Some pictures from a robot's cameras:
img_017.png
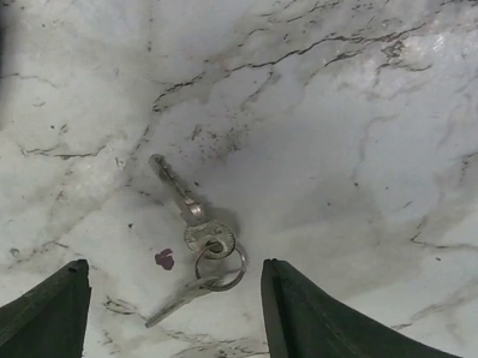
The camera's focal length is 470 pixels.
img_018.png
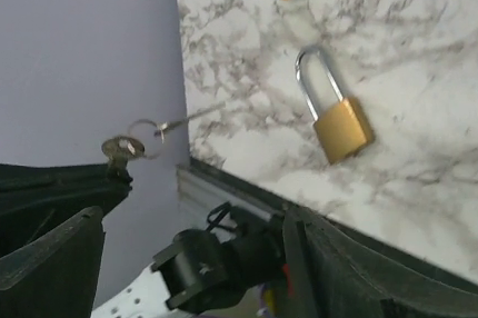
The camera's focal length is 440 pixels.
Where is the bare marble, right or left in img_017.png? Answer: Right.
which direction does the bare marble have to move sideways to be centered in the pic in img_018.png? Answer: Left.
